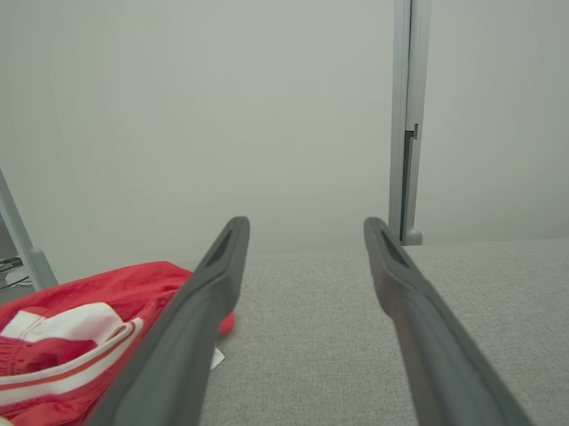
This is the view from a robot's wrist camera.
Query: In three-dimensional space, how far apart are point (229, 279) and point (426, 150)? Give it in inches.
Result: About 27.1 in.
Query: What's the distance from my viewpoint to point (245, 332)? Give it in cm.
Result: Around 31.7 cm.
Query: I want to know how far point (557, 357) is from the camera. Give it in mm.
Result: About 227 mm from the camera.
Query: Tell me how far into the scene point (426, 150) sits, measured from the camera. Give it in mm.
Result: It's about 661 mm away.
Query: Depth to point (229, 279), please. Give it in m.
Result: Close to 0.086 m.
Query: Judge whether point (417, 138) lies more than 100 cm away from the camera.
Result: no
